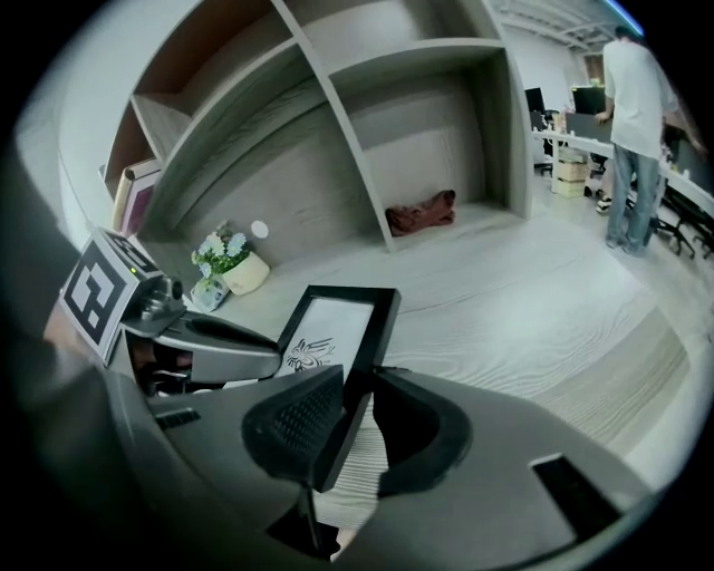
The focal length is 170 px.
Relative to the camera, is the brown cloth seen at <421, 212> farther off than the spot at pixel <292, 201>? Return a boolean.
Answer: False
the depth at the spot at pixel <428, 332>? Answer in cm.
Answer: 15.8 cm.
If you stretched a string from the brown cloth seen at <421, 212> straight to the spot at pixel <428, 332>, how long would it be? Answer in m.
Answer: 0.239 m.
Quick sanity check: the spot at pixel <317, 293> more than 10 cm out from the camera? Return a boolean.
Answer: True
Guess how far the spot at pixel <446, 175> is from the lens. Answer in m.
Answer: 0.293 m.
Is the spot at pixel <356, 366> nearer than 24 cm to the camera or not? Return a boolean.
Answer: True
